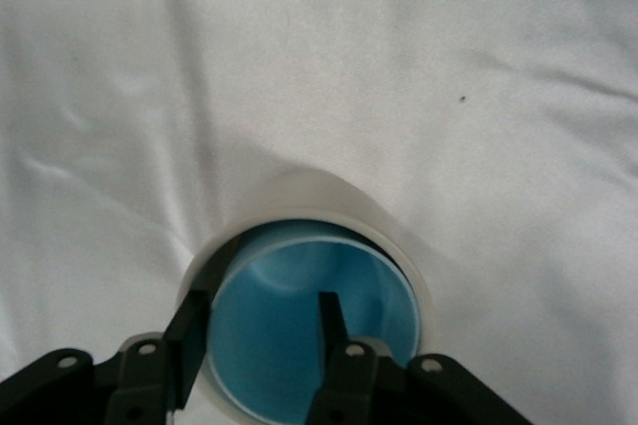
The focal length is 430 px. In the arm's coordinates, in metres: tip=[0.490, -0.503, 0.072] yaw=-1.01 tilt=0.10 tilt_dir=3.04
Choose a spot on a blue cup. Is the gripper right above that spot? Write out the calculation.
Blue cup: at (296, 337)
Going straight down, the gripper lands at: (275, 265)
Offset right in the picture ≈ 0.013 m
Offset up in the picture ≈ -0.023 m
Picture right, in the arm's axes = (cos(yaw), sin(yaw)) = (cos(-1.01), sin(-1.01)) = (0.532, -0.847)
Picture up, in the arm's axes = (-sin(yaw), cos(yaw)) = (0.847, 0.532)
Move = offset right * picture right + offset up * picture up = 0.013 * (0.532, -0.847) + (-0.023) * (0.847, 0.532) = (-0.013, -0.023) m
New position = tip + move = (0.490, -0.503) + (-0.013, -0.023) = (0.477, -0.526) m
Length of the move = sqrt((-0.013)^2 + (-0.023)^2) = 0.026 m
Lined up (within 0.02 m)? 0.026 >= 0.02, so no
